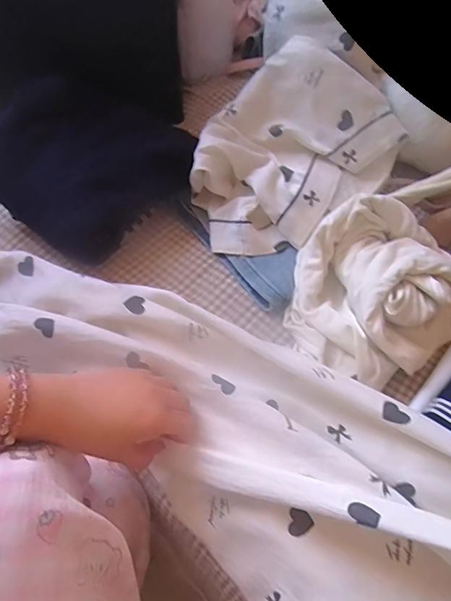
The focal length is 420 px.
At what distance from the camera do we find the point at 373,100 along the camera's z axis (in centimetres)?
50.9

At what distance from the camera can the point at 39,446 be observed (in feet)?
0.967

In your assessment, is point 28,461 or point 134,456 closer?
point 28,461

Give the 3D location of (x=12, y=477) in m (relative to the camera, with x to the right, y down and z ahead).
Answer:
(-0.132, 0.110, 0.259)

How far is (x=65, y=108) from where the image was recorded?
49.6cm

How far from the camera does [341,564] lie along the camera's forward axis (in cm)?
32.4

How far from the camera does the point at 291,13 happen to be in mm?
531

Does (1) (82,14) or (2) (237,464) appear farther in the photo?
(1) (82,14)

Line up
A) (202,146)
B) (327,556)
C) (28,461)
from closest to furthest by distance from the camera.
(28,461) → (327,556) → (202,146)

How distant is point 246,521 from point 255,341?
15.2 centimetres

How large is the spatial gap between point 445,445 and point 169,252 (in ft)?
1.127

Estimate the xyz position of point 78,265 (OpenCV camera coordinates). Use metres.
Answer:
(-0.177, -0.042, 0.502)

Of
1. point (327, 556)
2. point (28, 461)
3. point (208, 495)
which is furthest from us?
point (208, 495)

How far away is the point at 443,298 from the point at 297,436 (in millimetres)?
196

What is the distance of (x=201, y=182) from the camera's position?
49.5 centimetres

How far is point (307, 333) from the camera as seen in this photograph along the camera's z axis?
0.418 meters

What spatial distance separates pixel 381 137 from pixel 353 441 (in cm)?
36.1

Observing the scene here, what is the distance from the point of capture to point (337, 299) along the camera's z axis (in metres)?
0.462

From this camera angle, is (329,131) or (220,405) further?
(329,131)

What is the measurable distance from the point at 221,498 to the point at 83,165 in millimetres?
381

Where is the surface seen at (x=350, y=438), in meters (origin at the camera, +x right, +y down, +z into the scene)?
(0.109, 0.120, 0.363)

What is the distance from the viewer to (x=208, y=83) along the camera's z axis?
0.673 metres

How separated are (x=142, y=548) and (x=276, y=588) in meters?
0.151
